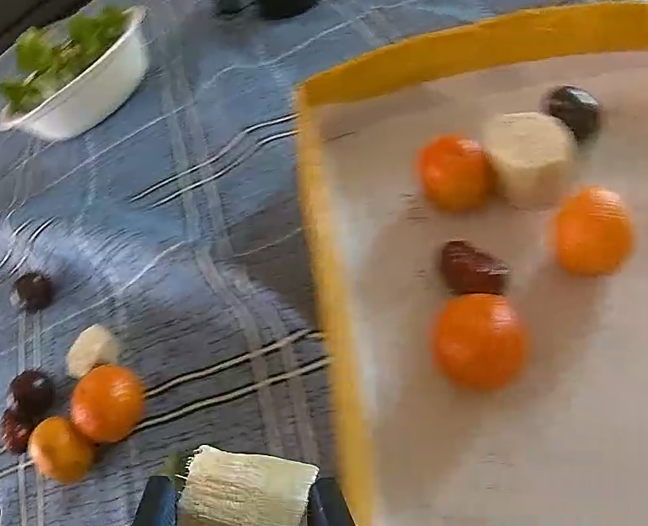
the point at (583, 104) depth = 20.4 centimetres
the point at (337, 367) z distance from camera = 15.8 centimetres
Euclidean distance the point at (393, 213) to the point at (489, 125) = 6.2 centimetres
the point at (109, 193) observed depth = 31.6 centimetres
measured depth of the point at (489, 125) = 20.1 centimetres
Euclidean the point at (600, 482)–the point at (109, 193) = 32.8 centimetres
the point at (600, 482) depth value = 14.3 centimetres
